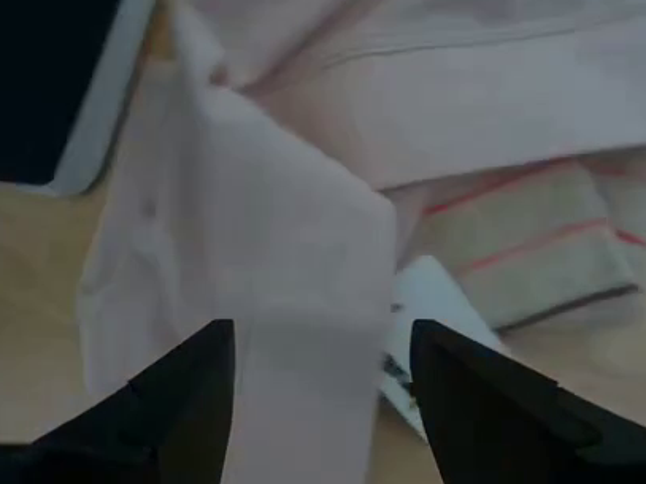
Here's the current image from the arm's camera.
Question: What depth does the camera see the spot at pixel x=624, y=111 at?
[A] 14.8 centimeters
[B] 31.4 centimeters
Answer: A

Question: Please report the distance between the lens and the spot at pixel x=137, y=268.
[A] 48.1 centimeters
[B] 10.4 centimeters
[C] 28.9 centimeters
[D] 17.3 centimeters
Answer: D

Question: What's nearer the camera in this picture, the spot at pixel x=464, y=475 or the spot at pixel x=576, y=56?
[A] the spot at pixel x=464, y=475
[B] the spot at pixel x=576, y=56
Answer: A

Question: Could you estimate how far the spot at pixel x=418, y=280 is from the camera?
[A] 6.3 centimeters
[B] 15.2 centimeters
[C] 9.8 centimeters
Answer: B

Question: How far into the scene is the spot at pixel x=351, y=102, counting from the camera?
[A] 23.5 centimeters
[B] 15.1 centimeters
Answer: B

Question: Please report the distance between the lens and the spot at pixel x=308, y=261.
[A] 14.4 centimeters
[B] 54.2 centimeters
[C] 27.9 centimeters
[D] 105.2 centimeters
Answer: A

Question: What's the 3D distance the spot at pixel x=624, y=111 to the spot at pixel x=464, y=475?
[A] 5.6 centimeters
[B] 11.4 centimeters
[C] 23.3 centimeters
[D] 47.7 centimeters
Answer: B

